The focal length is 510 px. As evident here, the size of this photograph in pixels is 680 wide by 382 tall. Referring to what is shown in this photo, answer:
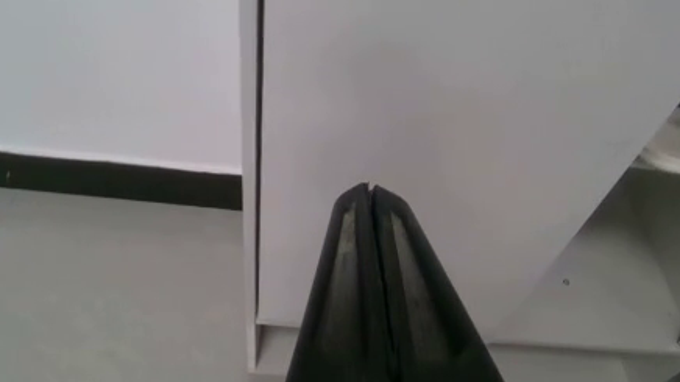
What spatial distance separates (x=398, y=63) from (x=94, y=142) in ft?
1.554

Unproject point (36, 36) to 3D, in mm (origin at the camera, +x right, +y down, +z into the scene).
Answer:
(-311, -157, 525)

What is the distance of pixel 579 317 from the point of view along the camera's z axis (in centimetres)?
50.6

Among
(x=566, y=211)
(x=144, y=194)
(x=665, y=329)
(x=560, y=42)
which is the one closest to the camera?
(x=560, y=42)

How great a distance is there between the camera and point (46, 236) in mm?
626

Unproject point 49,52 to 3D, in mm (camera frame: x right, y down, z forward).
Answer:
(-305, -145, 536)

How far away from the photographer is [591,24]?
0.253 m

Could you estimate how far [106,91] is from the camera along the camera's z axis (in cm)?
56.7

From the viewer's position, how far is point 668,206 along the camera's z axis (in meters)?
0.558

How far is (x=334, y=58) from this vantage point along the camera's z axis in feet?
0.880

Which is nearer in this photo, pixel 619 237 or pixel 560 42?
pixel 560 42

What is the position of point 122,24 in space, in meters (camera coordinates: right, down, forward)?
(-0.217, -0.165, 0.514)

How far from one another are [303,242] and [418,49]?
6.72 inches

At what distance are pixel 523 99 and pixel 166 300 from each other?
0.475 meters

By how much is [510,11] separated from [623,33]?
0.058 metres

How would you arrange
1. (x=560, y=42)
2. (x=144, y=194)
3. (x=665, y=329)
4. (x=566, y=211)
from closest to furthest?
(x=560, y=42) → (x=566, y=211) → (x=665, y=329) → (x=144, y=194)

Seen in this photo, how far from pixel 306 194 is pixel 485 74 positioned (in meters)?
0.134

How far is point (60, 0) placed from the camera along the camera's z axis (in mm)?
500

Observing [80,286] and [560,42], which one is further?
[80,286]

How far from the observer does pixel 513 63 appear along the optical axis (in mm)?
269

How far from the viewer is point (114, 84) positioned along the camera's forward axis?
0.561m

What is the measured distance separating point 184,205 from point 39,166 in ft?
0.589
